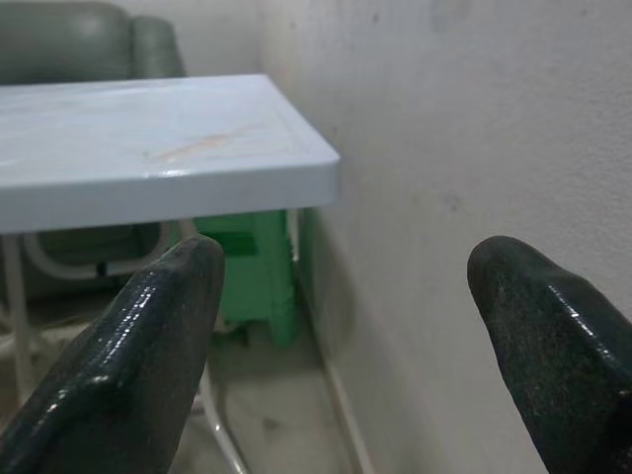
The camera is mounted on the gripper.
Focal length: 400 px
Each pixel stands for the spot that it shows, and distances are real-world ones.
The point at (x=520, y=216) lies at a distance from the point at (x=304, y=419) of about 781 millimetres.
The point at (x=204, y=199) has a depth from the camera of 344 millimetres.
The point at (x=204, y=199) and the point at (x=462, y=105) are 256 millimetres apart.
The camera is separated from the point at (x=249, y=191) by 349 millimetres.
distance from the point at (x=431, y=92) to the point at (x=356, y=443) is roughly 709 millimetres
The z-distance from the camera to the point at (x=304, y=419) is 927 millimetres.
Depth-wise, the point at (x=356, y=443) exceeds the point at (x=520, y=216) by 504 millimetres.
